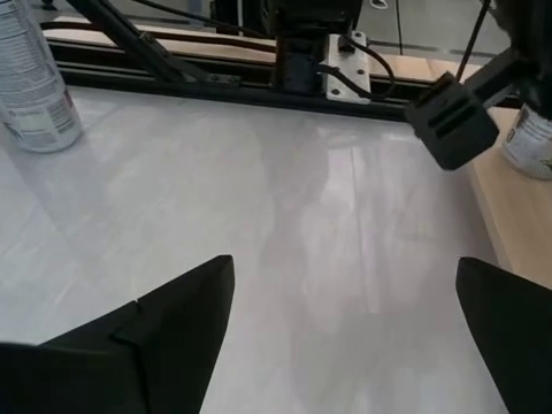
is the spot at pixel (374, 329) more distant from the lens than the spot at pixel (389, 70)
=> No
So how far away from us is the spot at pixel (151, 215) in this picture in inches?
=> 12.3
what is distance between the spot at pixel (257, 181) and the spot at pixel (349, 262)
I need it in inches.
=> 4.6
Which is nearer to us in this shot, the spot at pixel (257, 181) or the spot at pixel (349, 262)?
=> spot at pixel (349, 262)
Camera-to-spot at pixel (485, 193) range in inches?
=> 11.0
